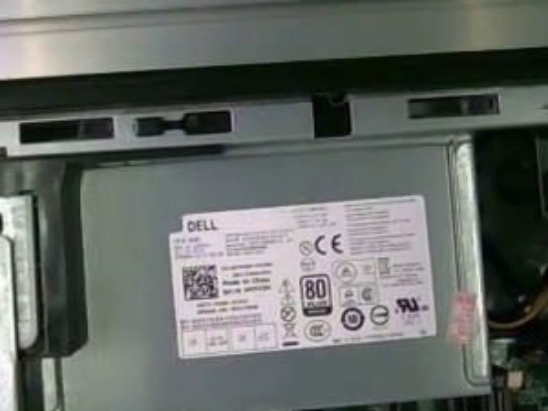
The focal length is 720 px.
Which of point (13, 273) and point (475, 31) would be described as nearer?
point (13, 273)

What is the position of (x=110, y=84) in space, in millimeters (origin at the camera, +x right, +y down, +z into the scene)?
(-46, -34, 202)

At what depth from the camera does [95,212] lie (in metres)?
0.21

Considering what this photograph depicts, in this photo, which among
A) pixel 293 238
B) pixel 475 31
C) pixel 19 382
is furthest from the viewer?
pixel 475 31

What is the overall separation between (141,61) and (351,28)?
0.11m

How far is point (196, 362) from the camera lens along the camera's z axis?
8.40 inches

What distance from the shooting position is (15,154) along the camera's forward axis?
201 mm

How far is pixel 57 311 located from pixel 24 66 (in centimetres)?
20.9

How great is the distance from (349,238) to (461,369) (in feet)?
0.17

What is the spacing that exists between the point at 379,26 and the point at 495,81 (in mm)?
183

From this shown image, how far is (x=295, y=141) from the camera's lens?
0.21 meters

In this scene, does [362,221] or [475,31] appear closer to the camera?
[362,221]

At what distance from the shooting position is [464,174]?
0.730ft

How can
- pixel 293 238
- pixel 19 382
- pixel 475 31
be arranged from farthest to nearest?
pixel 475 31
pixel 293 238
pixel 19 382

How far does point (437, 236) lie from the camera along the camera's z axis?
22.1 centimetres

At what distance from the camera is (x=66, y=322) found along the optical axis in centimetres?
20.2

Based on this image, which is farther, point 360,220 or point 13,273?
point 360,220

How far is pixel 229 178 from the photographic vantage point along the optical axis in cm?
21.5

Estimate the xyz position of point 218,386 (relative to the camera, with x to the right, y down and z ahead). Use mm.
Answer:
(-17, 54, 214)

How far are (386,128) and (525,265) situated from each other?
0.653 ft

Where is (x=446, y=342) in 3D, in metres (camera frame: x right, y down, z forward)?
(0.051, 0.041, 0.220)

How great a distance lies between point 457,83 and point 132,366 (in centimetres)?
12.6

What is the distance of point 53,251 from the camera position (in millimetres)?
201
